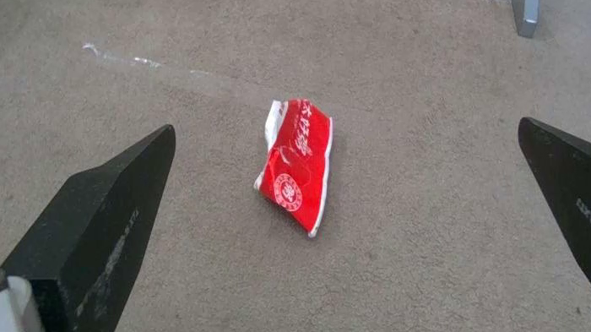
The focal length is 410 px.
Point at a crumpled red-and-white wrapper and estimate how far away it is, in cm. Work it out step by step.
Pixel: (296, 164)
Edges: (287, 212), (306, 100)
Apparent size = √((306 − 287)² + (212 − 100)²) = 114 px
Physical size ≈ 15.1 cm
Distance = focal length × physical size ÷ apparent size = 410 × 15.1 ÷ 114 = 54.3 cm
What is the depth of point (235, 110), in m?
0.645
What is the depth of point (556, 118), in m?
0.717
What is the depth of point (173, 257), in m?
0.476
